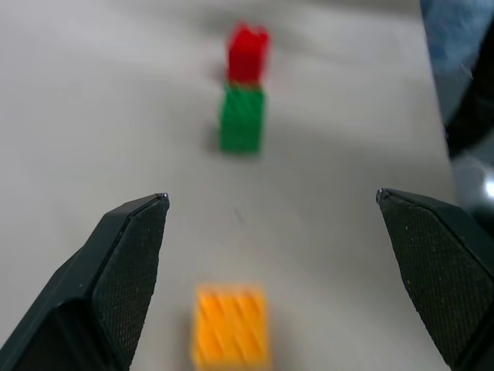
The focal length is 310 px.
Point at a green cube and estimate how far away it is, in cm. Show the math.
Pixel: (242, 112)
Edges: (239, 151), (244, 86)
Apparent size = sqrt((244 - 239)**2 + (151 - 86)**2) = 65 px
Actual size ~ 4.5 cm
Distance from the camera = focal length * actual size / apparent size = 310 * 4.5 / 65 = 21.5 cm
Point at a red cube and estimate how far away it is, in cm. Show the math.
Pixel: (248, 46)
Edges: (228, 51), (265, 57)
Apparent size = sqrt((265 - 228)**2 + (57 - 51)**2) = 37 px
Actual size ~ 2.9 cm
Distance from the camera = focal length * actual size / apparent size = 310 * 2.9 / 37 = 24.3 cm
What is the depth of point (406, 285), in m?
0.086
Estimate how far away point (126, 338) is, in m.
0.068
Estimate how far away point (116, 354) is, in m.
0.064
